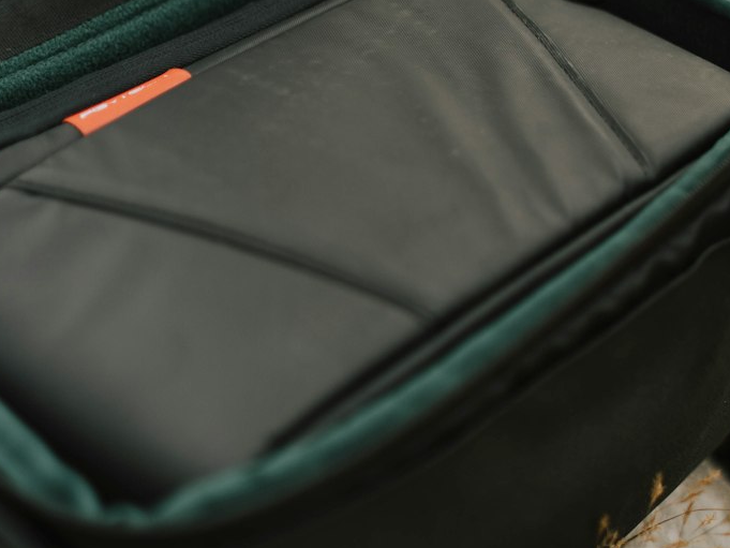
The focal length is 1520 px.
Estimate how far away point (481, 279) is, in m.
0.346
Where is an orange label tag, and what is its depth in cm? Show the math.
Location: (128, 101)
Endpoints: (73, 126), (189, 72)
Size in pixels = √((189 − 73)² + (126 − 72)²) = 128 px
Physical size ≈ 3.2 cm
Depth = focal length × physical size / size in pixels = 1520 × 3.2 / 128 = 38.0 cm
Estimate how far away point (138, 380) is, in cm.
32.4
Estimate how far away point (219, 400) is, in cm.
31.9
